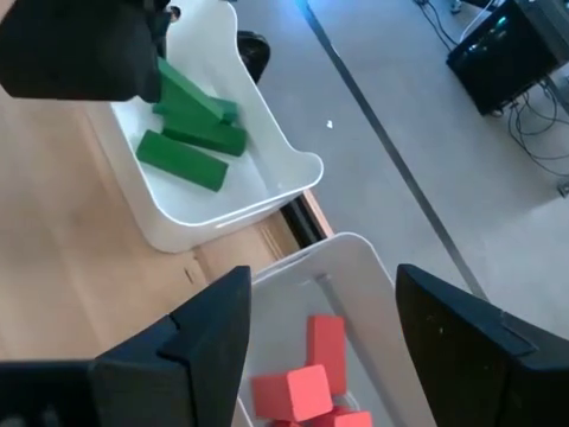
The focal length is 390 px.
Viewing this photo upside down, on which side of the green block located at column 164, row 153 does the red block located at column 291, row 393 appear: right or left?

left

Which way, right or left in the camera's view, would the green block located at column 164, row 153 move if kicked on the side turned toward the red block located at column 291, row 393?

left

